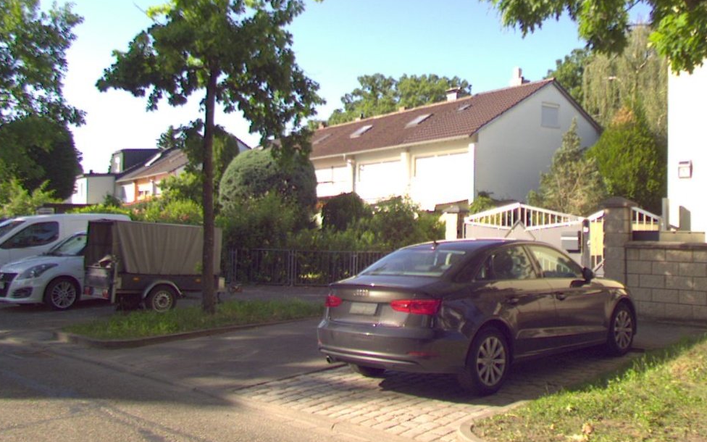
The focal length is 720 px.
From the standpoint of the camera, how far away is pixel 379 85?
240 ft

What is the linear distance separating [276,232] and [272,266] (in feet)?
2.71

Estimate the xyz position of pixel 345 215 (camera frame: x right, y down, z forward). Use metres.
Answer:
(-0.31, -0.21, 29.77)

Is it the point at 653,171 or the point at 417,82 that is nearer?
the point at 653,171

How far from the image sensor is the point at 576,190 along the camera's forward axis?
26.1 m

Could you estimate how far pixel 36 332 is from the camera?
10998 mm

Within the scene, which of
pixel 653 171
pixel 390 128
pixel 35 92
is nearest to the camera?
pixel 35 92

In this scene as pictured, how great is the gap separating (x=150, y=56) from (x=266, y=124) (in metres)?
2.37

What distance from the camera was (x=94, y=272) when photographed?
43.3 ft

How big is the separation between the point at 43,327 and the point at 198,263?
101 inches

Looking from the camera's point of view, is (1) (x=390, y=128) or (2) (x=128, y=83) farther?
(1) (x=390, y=128)

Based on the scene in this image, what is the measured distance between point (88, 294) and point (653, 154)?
2351 centimetres

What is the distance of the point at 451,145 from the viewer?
3203 centimetres

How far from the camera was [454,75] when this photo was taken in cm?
7472

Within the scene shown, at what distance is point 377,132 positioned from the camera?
39.8 metres

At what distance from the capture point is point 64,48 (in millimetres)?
18829

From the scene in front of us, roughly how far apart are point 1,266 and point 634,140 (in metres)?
24.0

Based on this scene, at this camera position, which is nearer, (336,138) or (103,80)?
(103,80)

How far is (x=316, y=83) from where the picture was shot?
12230 mm

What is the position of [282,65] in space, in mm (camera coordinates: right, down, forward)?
(-1041, -2231, 10736)

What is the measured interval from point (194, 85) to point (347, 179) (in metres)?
27.5

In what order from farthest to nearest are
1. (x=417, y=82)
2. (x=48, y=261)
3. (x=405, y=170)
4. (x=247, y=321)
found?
(x=417, y=82), (x=405, y=170), (x=48, y=261), (x=247, y=321)

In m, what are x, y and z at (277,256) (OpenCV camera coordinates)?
(-1.92, 0.89, 18.59)
